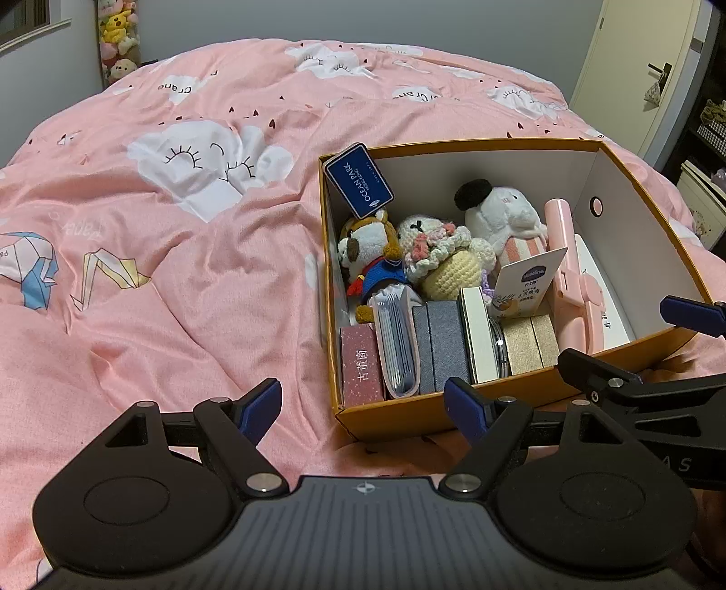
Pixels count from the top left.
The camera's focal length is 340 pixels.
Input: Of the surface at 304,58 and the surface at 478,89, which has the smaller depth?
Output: the surface at 304,58
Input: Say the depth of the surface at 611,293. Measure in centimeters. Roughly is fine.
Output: roughly 30 cm
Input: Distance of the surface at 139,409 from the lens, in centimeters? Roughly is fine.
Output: roughly 8 cm
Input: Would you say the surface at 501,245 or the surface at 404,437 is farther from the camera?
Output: the surface at 501,245
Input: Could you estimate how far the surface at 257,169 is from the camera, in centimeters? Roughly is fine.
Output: roughly 39 cm
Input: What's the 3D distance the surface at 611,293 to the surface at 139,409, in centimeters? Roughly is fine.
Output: roughly 40 cm
